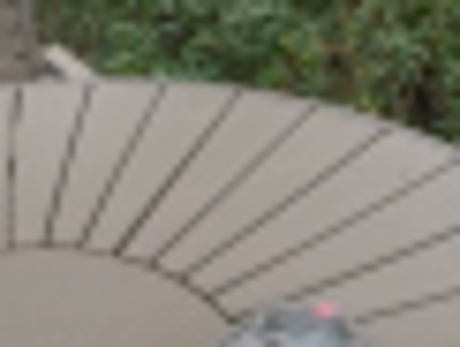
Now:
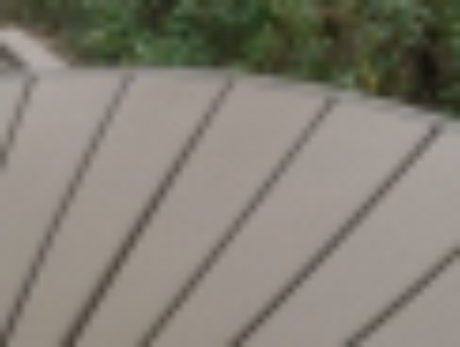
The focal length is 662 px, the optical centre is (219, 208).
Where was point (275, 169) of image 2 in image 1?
[265, 151]
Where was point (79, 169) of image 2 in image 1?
[130, 145]
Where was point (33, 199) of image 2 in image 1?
[100, 162]
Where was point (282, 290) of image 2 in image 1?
[263, 219]
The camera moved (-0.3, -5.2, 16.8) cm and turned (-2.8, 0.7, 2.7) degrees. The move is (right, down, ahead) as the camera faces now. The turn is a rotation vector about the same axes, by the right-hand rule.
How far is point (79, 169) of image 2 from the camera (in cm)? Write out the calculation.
In image 1: (130, 145)
Lens distortion: small
Corrected for the turn = (130, 145) rotated by (2.8, -0.7, -2.7) degrees = (118, 117)
Parallax in y = 117 − 169 = -52 px
Pixels from centre = 117 − 208 = -91 px
Depth = (focal length × move down − pixels from centre × move ahead) ÷ parallax = (662 × (-5.2) − (-91) × 16.8) ÷ (-52) = (-3442.4 − (-1528.8)) ÷ (-52) = -1913.6 ÷ (-52) = 36.8 cm
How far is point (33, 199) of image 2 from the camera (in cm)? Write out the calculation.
In image 1: (100, 162)
Lens distortion: too large to triangulate
Depth ≈ 34.5 cm
